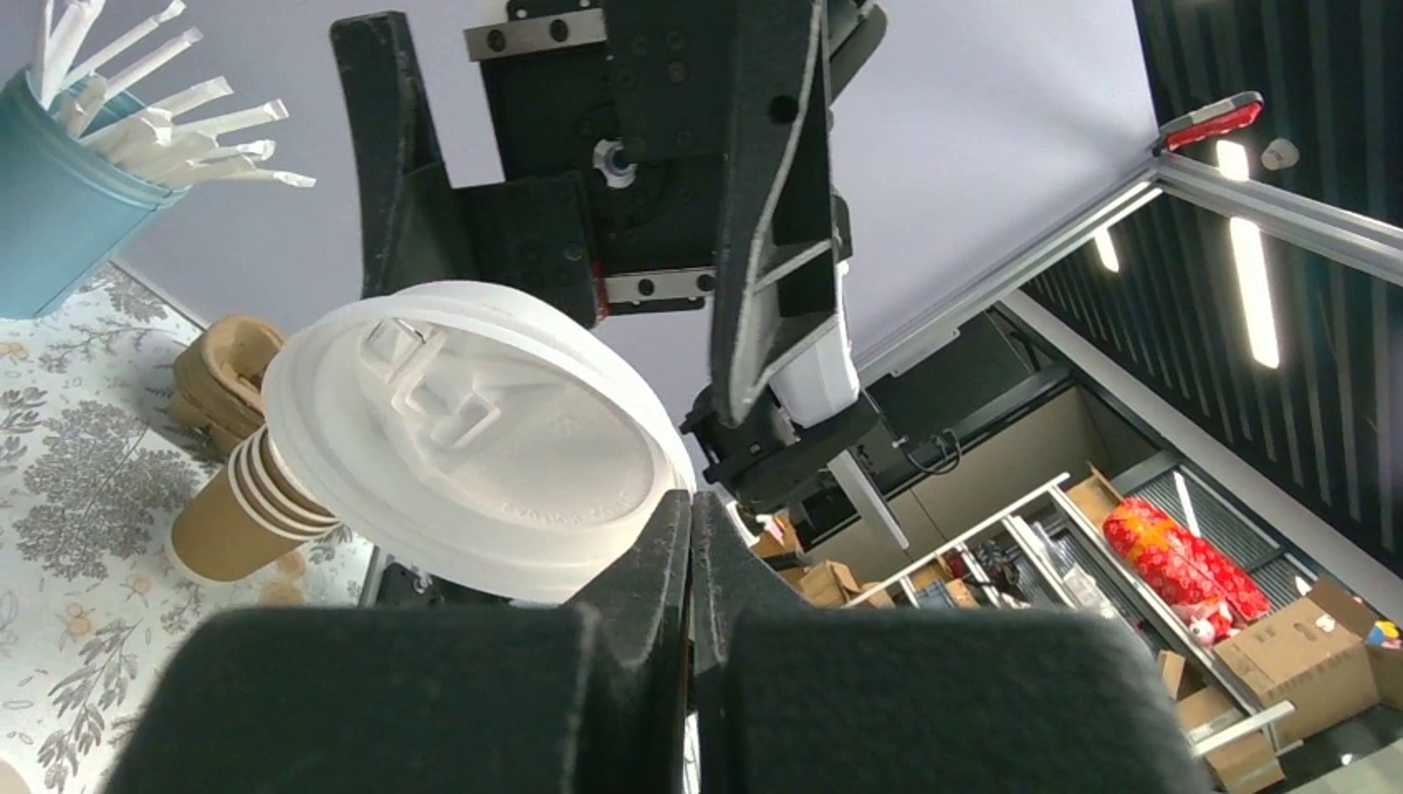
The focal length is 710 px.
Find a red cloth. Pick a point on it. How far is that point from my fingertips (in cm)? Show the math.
Where the fingertips would meet: pixel (694, 494), depth ≈ 14.9 cm
Red cloth: pixel (1177, 561), depth ≈ 370.0 cm
Forward = object depth - fingertip depth = 370.0 - 14.9 = 355.1 cm
Right of the fingertips ≈ 248.3 cm
Down from the fingertips ≈ 80.5 cm
Straight-line distance = sqrt(forward^2 + right^2 + down^2) = sqrt(355.1^2 + 248.3^2 + 80.5^2) = 440.7 cm
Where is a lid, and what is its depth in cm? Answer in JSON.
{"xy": [470, 429], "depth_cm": 16.4}
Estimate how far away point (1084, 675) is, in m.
0.032
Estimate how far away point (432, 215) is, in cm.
20.8
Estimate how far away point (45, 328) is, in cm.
53.2
